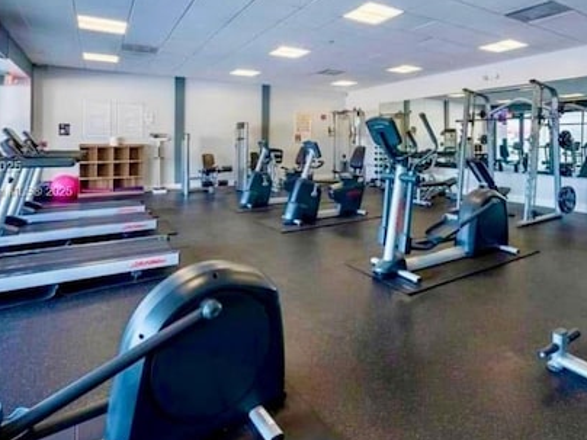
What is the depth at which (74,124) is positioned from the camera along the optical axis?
9737 mm

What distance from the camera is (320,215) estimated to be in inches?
258

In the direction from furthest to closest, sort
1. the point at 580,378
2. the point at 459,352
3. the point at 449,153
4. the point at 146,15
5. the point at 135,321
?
the point at 449,153
the point at 146,15
the point at 459,352
the point at 580,378
the point at 135,321

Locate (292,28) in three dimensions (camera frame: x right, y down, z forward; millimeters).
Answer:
(7, -2616, 5791)

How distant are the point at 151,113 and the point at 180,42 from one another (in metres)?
3.73

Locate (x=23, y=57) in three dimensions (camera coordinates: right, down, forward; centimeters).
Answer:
(-450, -279, 794)

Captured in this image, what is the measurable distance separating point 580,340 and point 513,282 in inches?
40.3

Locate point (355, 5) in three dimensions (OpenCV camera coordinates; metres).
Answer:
(0.70, -2.43, 4.69)

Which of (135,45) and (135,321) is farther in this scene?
(135,45)

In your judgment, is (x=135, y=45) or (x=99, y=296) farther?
(x=135, y=45)

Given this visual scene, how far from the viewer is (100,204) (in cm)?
717

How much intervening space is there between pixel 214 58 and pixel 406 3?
4413 millimetres

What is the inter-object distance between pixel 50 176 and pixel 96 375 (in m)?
9.12

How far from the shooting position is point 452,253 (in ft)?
13.3

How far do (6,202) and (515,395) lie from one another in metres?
5.00

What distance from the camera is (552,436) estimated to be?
1.61 metres

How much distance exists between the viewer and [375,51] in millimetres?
6934

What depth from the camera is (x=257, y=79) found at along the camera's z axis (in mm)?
10275

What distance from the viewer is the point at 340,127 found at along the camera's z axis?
12338 millimetres

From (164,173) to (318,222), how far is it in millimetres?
5667

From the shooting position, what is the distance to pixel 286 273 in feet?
12.7

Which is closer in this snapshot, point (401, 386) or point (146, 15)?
point (401, 386)

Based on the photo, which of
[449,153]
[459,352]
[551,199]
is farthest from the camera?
[449,153]
